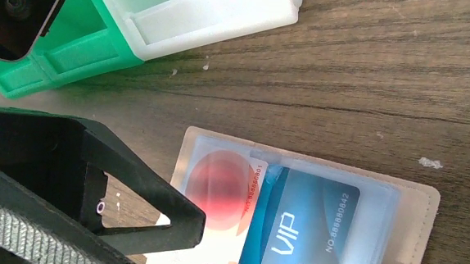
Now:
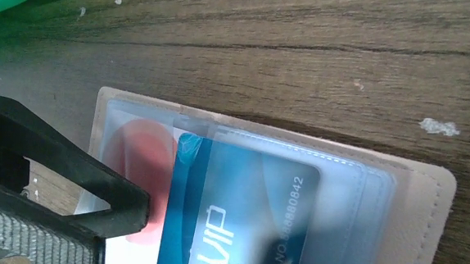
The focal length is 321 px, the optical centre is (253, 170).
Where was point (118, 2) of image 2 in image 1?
[205, 68]
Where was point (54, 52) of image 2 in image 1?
[146, 99]
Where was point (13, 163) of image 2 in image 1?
moved
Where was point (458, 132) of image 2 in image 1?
[441, 166]
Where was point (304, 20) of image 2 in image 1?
[344, 93]
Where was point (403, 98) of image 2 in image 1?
[408, 144]
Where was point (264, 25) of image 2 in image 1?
[316, 93]
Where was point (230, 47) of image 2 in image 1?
[291, 105]
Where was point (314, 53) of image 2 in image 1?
[351, 114]
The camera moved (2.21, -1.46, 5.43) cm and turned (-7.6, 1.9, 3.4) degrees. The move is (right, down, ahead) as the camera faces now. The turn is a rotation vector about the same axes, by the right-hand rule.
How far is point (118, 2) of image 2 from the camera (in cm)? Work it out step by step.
Match in image 1: (205, 68)
Lens distortion: small
Without the rotation = (205, 68) rotated by (7.6, -1.9, -3.4) degrees = (184, 22)
Disparity in x = 184 - 118 = 66 px
Pixels from centre = 184 - 253 = -69 px
Depth = (focal length · move right - pixels from centre · move ahead) / disparity = (321 · 2.21 - (-69) · 5.43) / 66 = (709.41 - (-374.67)) / 66 = 1084.08 / 66 = 16.4 cm
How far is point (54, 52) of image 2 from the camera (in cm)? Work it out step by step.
Match in image 1: (146, 99)
Lens distortion: small
Without the rotation = (146, 99) rotated by (7.6, -1.9, -3.4) degrees = (124, 59)
Disparity in x = 124 - 54 = 70 px
Pixels from centre = 124 - 253 = -129 px
Depth = (focal length · move right - pixels from centre · move ahead) / disparity = (321 · 2.21 - (-129) · 5.43) / 70 = (709.41 - (-700.47)) / 70 = 1409.88 / 70 = 20.1 cm
